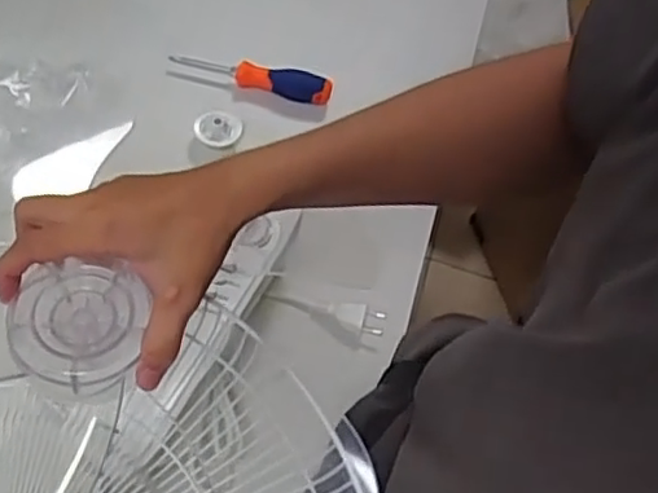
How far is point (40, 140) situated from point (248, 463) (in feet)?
1.233

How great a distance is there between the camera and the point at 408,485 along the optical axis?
434mm

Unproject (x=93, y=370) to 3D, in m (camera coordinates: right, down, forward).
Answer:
(-0.134, 0.071, 0.432)

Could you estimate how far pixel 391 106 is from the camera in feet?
1.609

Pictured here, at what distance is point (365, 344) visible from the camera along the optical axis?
0.747 metres

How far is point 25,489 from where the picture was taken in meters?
0.480

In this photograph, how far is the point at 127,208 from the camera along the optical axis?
438 millimetres

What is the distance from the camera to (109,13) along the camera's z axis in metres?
0.955

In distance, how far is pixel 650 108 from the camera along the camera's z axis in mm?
366

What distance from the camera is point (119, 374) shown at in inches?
17.13

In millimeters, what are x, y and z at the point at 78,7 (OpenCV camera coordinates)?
(-314, -300, 932)

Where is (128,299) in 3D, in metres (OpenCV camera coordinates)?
(-0.122, 0.032, 0.460)

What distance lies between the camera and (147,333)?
1.427 feet

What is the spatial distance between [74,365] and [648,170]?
301mm

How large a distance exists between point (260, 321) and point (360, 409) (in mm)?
167
